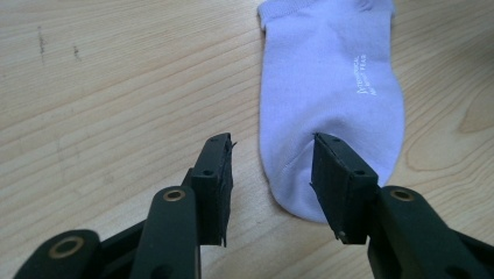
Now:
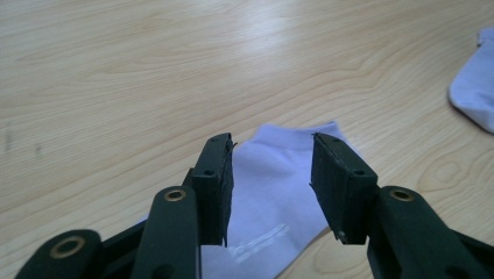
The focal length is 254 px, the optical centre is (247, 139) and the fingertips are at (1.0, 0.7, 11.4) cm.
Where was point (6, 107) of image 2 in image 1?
[33, 11]
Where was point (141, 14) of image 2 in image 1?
out of view
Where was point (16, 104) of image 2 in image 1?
[44, 8]
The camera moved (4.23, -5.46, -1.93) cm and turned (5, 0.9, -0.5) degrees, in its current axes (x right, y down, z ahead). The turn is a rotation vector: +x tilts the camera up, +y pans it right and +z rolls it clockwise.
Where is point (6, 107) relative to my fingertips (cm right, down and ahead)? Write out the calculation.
In image 1: (33, 11)
Lens distortion: small
With the camera's turn undone = (33, 11) rotated by (-5, -0.9, 0.5) degrees = (36, 34)
Shift in y = 34 - 107 = -73 px
Pixels from centre = 34 - 139 = -105 px
Depth = (focal length × move down - pixels from centre × move ahead) / shift = (254 × (-5.46) - (-105) × (-1.93)) / (-73) = (-1386.84 - 202.65) / (-73) = -1589.49 / (-73) = 21.8 cm
Right of the camera ≈ -20.9 cm
Down from the camera ≈ -2.8 cm
From the fingertips = (right, down, depth) - fingertips = (-20.9, -2.8, 21.8) - (1.0, 0.7, 11.4) = (-21.9, -3.5, 10.4) cm
If I closed now, would that point be between the fingertips? no
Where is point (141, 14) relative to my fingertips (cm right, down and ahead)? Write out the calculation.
In image 1: out of view, so can't triangulate
Depth ≈ 29.2 cm
Right of the camera ≈ -12.3 cm
Down from the camera ≈ -14.6 cm
From the fingertips = (right, down, depth) - fingertips = (-12.3, -14.6, 29.2) - (1.0, 0.7, 11.4) = (-13.3, -15.3, 17.8) cm
If I closed now, would that point be between the fingertips? no
